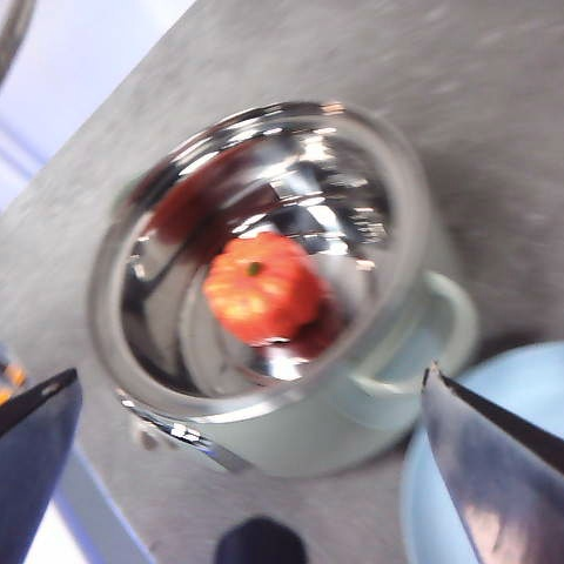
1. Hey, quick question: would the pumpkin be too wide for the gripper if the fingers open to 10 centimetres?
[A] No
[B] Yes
A
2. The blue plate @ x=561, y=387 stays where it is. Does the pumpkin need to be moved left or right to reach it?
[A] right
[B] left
A
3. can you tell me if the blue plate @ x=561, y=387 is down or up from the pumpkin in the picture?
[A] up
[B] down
B
